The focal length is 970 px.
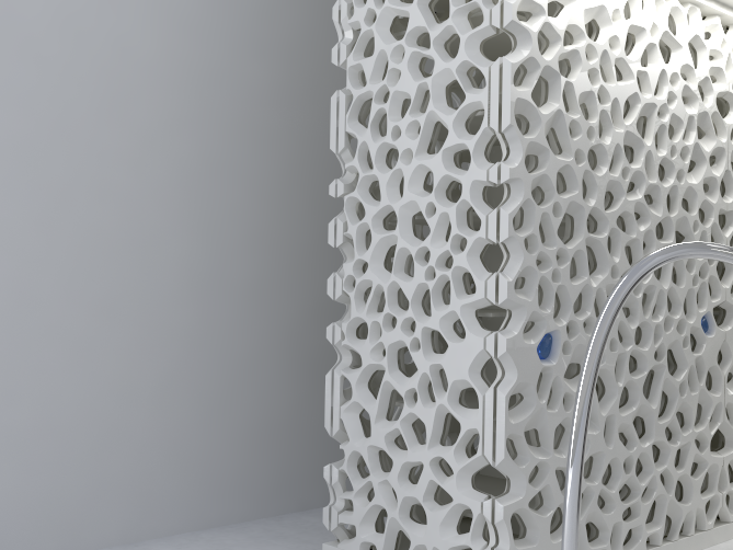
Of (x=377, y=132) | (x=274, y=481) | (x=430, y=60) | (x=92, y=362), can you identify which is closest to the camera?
(x=377, y=132)

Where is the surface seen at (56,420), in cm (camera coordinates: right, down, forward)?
(-165, 78, 531)

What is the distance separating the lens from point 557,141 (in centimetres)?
473

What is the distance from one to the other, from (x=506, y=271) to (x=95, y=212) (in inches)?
94.9

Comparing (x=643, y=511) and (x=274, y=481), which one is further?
(x=274, y=481)

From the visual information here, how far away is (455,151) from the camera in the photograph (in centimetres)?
462

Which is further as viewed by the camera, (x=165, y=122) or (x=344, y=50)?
(x=165, y=122)

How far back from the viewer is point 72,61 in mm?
5374

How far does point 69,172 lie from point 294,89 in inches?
64.8

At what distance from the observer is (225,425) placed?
19.7 feet

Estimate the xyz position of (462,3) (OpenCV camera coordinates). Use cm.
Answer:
(46, -129, 461)

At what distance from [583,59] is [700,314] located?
1.72m

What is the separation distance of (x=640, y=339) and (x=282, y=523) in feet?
8.23

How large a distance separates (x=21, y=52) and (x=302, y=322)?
2358 mm

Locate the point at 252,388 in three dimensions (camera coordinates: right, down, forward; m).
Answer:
(-0.71, 0.71, 6.15)

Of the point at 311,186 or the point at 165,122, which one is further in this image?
the point at 311,186

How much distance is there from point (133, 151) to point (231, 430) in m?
1.78

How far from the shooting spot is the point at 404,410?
4774 millimetres

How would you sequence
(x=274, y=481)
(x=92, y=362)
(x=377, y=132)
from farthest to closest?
(x=274, y=481)
(x=92, y=362)
(x=377, y=132)

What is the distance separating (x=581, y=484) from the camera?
3248 mm

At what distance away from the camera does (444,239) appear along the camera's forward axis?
4666 millimetres

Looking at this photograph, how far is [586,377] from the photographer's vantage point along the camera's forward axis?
325 cm

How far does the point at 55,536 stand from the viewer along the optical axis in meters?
5.31
